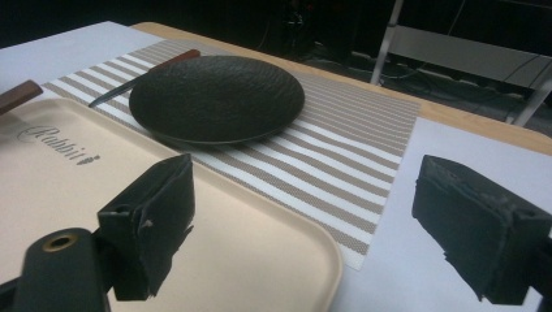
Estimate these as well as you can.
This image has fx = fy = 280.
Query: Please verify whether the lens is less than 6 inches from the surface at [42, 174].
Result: No.
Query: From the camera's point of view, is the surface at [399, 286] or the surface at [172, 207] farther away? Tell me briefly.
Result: It would be the surface at [399, 286].
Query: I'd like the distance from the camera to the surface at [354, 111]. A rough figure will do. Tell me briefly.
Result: Close to 15 inches.
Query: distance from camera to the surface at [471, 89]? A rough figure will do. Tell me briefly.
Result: Looks like 72 inches.
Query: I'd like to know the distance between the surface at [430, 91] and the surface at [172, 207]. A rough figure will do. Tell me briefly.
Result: 80 inches or so.
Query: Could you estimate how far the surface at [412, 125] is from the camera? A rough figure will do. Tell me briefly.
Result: It's about 14 inches away.
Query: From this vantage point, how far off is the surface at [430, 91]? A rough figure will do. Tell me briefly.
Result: Approximately 71 inches.
